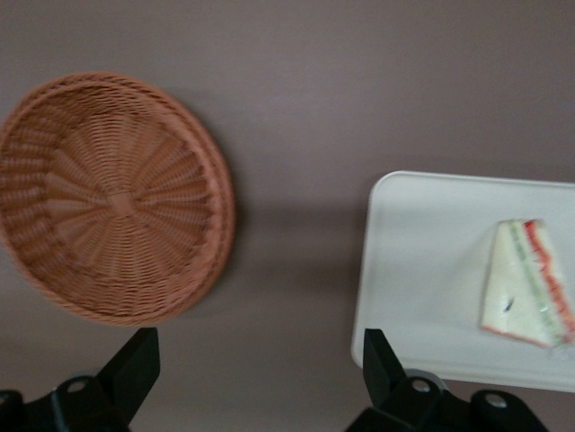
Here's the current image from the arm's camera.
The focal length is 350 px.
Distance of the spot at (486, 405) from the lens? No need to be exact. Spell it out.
ninety-three millimetres
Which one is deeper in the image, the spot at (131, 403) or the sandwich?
the sandwich
